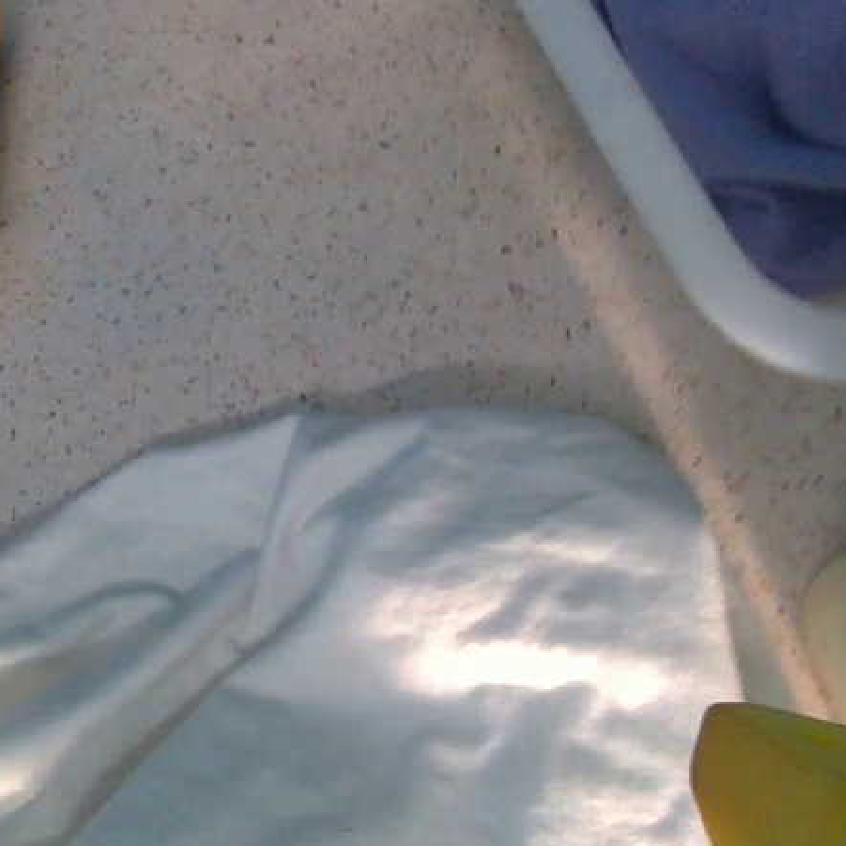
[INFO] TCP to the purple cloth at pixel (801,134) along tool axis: 5.8 inches
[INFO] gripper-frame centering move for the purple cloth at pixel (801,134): 4.9 inches right, then 2.5 inches up
